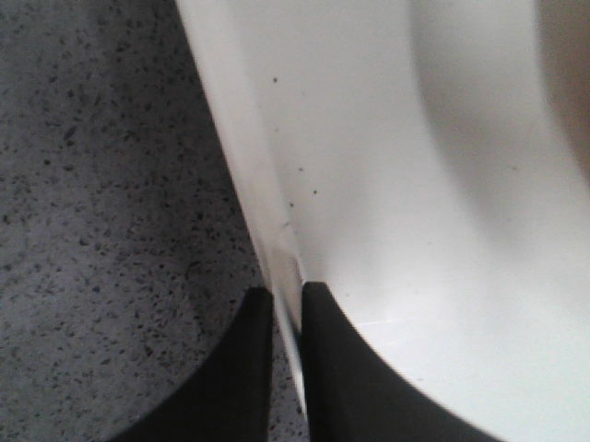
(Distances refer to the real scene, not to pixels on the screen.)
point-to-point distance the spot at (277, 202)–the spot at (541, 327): 10cm.
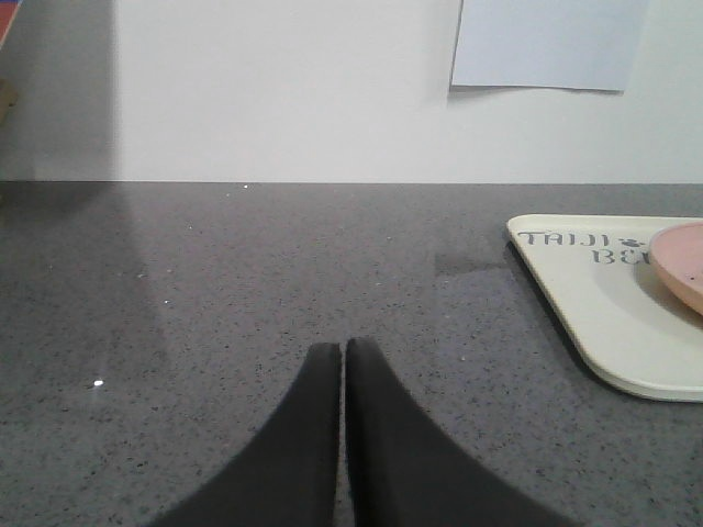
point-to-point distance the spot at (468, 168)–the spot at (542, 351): 38cm.
